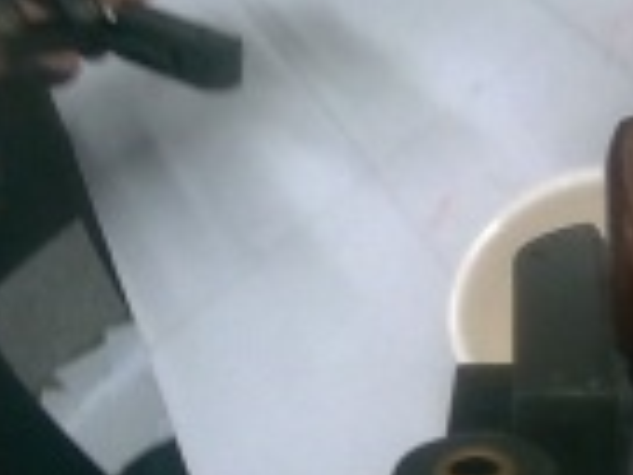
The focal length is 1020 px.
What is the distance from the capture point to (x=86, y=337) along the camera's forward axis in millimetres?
1397

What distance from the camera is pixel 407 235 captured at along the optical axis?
0.36m

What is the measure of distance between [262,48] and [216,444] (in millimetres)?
195

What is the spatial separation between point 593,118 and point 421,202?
2.67 inches

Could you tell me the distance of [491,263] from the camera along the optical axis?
9.26 inches

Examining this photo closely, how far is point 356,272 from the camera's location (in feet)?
1.17

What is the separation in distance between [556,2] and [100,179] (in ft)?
0.71

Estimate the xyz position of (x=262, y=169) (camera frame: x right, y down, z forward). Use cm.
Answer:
(-1.9, -2.7, 42.1)

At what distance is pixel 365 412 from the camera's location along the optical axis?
1.050 ft

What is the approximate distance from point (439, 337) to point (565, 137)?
83mm

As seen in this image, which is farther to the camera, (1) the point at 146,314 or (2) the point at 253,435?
(1) the point at 146,314

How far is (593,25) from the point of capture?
14.31 inches

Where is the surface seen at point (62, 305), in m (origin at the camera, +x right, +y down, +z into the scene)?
(-0.325, 0.091, 1.462)

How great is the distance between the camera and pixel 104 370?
1.34 m

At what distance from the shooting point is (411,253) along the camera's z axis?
34.9cm
